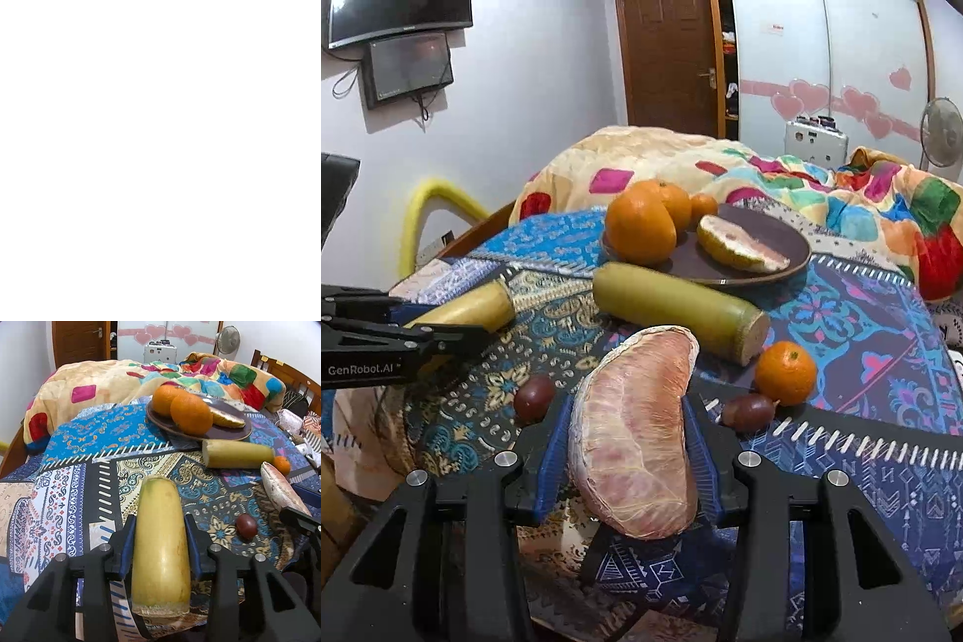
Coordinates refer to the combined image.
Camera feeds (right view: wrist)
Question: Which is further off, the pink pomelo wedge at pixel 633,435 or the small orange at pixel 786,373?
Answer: the small orange

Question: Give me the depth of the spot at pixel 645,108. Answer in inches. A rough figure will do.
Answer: approximately 88 inches

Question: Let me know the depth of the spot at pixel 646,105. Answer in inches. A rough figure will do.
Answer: approximately 87 inches

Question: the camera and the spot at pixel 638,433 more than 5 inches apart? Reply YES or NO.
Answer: NO

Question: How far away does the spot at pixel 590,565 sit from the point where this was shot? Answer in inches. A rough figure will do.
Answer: approximately 4 inches

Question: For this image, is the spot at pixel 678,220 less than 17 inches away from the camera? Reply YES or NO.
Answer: YES

